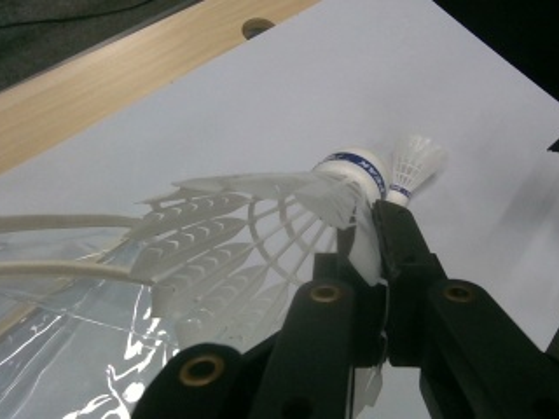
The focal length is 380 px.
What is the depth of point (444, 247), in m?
0.420
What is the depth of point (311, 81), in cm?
47.2
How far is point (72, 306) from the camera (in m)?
0.321
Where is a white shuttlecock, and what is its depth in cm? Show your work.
Position in the image: (420, 156)
Endpoints: (394, 155), (422, 181)
Span in pixels = √((422 − 394)² + (181 − 155)²) = 38 px
Real span ≈ 4.2 cm
Distance = focal length × real span ÷ span in pixels = 380 × 4.2 ÷ 38 = 42.0 cm
